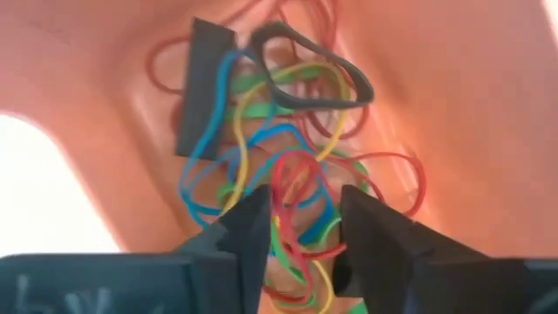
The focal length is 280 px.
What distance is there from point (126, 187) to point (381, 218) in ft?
0.309

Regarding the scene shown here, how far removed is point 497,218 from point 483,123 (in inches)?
1.74

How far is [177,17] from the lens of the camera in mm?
126

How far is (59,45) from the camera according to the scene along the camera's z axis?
0.313 ft

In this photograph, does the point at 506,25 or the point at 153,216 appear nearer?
the point at 506,25

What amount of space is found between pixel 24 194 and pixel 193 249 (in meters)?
0.133

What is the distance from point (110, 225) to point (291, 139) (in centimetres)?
8.2

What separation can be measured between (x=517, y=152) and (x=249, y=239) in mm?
94

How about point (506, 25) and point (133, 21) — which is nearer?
point (506, 25)

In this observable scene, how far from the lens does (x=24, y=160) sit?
0.138 meters

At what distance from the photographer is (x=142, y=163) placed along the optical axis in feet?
0.413

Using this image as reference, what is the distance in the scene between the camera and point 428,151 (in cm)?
13.9

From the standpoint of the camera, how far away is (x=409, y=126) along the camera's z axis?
0.461 feet

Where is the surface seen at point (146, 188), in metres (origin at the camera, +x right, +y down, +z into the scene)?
(-0.056, 0.014, 0.122)

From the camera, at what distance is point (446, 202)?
142 millimetres

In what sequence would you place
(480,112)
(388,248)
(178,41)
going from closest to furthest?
(388,248) < (480,112) < (178,41)

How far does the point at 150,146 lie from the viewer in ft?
0.437

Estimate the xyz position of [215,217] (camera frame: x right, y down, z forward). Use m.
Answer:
(-0.029, 0.029, 0.133)

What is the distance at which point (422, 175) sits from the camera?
0.146m

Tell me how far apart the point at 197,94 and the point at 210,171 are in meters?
0.035

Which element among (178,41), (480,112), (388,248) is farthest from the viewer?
(178,41)

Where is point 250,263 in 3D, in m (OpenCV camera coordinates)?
(-0.007, 0.027, 0.071)

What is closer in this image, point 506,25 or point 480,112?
point 506,25
